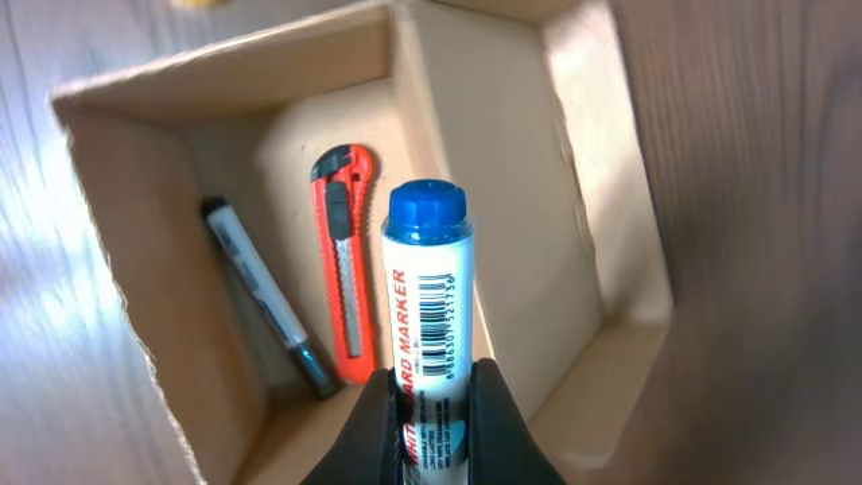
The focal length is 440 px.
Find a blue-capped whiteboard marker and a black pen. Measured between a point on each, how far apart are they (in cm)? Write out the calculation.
Blue-capped whiteboard marker: at (428, 291), depth ~ 7.4 cm
Black pen: at (263, 303), depth ~ 26.7 cm
Difference in the image plane ~ 10.5 cm
Depth difference = 26.7 - 7.4 = 19.3 cm
Distance = sqrt(difference in the image plane**2 + depth difference**2) = sqrt(10.5**2 + 19.3**2) = 22.0 cm
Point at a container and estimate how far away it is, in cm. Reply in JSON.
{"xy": [600, 189], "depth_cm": 28.0}
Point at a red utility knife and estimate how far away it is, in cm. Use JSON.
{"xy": [345, 270], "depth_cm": 27.4}
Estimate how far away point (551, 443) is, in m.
0.198
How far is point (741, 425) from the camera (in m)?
0.321
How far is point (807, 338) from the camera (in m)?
0.317
